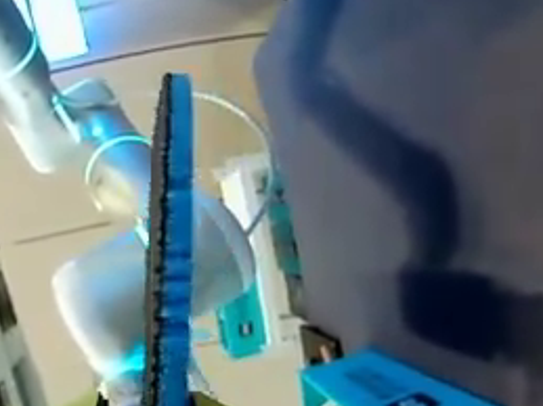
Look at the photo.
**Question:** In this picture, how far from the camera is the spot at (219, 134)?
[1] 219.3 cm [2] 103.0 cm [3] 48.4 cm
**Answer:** [1] 219.3 cm

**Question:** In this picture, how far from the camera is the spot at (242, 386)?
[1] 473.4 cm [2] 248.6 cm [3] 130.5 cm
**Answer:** [2] 248.6 cm

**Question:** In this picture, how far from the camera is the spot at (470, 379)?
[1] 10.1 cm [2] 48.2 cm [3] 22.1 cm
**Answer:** [2] 48.2 cm

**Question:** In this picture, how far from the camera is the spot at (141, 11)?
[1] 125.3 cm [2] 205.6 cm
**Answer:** [2] 205.6 cm

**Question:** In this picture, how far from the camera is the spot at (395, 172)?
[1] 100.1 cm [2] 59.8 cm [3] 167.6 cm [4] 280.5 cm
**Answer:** [2] 59.8 cm

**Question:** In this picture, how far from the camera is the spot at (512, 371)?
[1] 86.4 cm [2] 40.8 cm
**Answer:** [2] 40.8 cm

